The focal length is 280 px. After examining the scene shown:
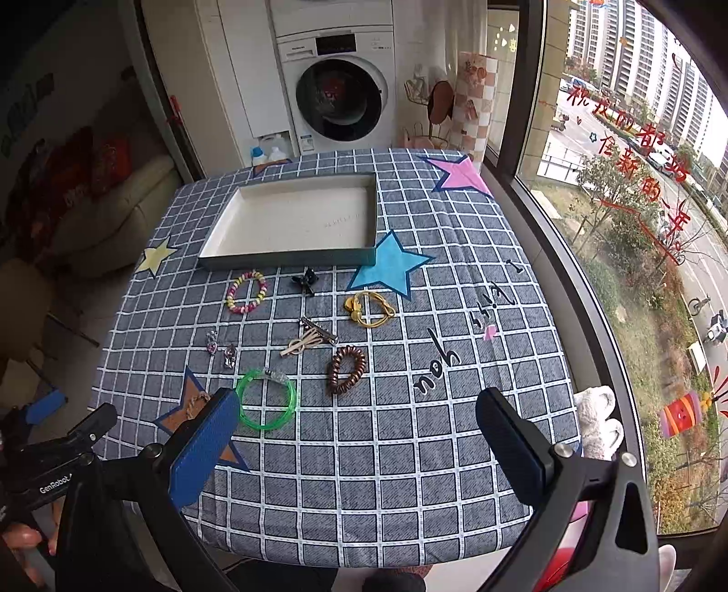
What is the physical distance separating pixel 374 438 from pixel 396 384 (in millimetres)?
67

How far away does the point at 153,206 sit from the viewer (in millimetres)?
1040

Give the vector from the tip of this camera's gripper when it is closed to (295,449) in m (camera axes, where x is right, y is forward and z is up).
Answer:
(-0.068, 0.146, -0.115)

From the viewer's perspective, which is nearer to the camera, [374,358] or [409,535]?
[409,535]

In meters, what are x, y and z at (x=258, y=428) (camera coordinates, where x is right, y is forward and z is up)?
(-0.111, 0.285, -0.134)

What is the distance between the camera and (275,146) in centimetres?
140.5

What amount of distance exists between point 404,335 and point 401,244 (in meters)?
0.157

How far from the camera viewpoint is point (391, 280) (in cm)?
38.3

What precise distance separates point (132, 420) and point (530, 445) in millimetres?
463

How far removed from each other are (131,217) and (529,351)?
1.467 m

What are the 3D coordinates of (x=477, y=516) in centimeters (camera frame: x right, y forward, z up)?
(12.9, 21.8, -21.9)

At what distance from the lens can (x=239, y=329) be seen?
1.175 feet

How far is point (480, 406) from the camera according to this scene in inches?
4.00

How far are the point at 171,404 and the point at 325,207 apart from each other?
406 millimetres

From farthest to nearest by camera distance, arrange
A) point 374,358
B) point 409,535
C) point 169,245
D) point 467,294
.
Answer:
point 169,245
point 467,294
point 374,358
point 409,535

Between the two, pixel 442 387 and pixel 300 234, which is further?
pixel 300 234

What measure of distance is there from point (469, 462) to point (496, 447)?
21.2 cm

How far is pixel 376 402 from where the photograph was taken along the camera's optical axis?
0.297 metres

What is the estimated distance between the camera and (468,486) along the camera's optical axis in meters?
0.239

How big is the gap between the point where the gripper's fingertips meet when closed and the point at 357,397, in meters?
0.183

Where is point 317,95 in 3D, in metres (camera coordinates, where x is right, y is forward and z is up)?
(-0.203, 1.132, 1.122)

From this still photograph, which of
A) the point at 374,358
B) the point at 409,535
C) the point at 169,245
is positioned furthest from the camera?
the point at 169,245

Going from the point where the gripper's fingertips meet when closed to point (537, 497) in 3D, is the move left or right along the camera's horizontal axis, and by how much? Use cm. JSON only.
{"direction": "right", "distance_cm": 5.3}

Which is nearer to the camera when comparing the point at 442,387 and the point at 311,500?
the point at 311,500

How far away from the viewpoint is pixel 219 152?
1103 millimetres

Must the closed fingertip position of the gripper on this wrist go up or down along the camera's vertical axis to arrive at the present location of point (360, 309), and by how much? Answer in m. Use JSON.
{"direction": "up", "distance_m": 0.038}

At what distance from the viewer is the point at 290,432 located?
0.935 feet
